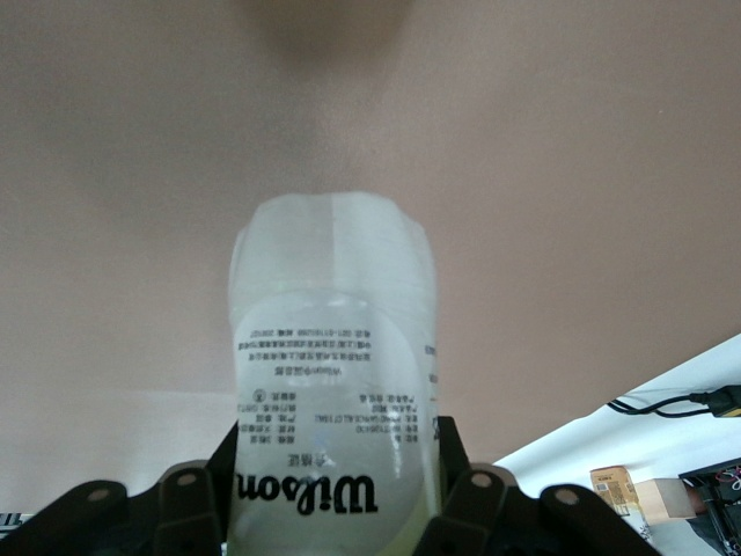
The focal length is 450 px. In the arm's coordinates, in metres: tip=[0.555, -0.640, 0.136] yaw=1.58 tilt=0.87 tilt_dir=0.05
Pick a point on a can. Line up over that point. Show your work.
Can: pixel (334, 335)
Going straight down, the gripper lands at: (337, 174)
Offset right in the image ≈ 0.002 m
Offset up in the image ≈ 0.063 m, after correcting for the viewing angle (in raw pixels, the point is below the landing spot)
Image right, in the arm's axes = (cos(yaw), sin(yaw)) = (cos(1.58), sin(1.58)) = (-0.009, 1.000)
Image up, in the arm's axes = (-sin(yaw), cos(yaw)) = (-1.000, -0.009)
Move = offset right × image right + offset up × image up = 0.002 × (-0.009, 1.000) + 0.063 × (-1.000, -0.009) = (-0.063, 0.001) m
New position = tip + move = (0.555, -0.640) + (-0.063, 0.001) = (0.492, -0.639) m
Distance to move = √((-0.063)² + 0.001²) = 0.063 m
Already lined up (within 0.02 m)? 0.063 ≥ 0.02, so no
